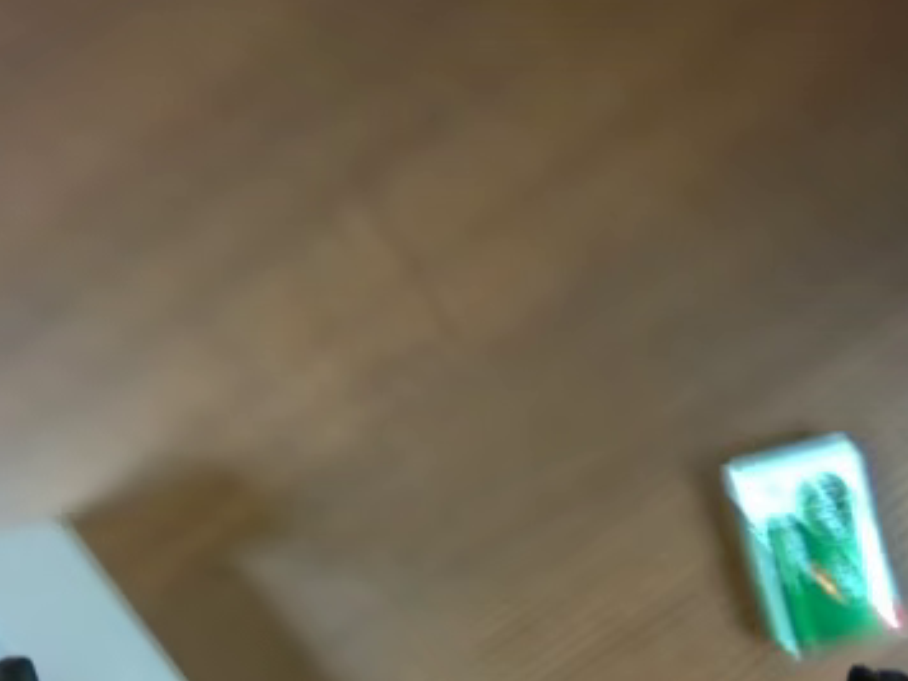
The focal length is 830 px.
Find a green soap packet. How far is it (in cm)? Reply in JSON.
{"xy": [802, 490], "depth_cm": 38.9}
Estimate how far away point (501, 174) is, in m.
0.43
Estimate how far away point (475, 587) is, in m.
0.42
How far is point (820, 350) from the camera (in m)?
0.41
